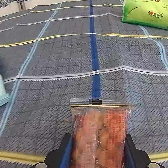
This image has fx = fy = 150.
- I want to know how far the green pack at (153,12) is from the camera. Roughly is fine. Tell me briefly.
- Approximately 0.26 metres.
- Please determine how far apart the green pack at (153,12) and the point at (51,109) are. Roughly is fine. Answer in a sentence.
- I'd say 0.27 metres.
- What distance is the point at (150,164) from the camera at? Roughly is fine. Answer in a sentence.
- The depth is 0.07 metres.
- What's the length of the vector from the point at (57,10) to the point at (3,137)? Roughly is fine. Tell me briefly.
- About 0.39 metres apart.
- How much farther than the point at (51,109) is the point at (141,37) from the camera? Roughly is fine. Tell me briefly.
- By about 0.09 metres.
